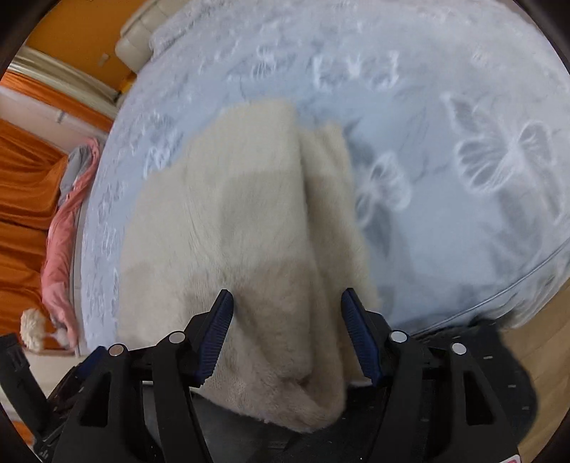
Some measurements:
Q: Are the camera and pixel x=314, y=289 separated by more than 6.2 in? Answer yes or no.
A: no
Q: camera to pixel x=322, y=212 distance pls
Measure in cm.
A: about 14 cm
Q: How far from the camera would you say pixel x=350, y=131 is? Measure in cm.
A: about 18 cm
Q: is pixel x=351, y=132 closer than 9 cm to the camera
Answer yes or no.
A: no
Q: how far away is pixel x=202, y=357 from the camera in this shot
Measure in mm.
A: about 68 mm
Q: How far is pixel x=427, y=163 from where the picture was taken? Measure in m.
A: about 0.14 m
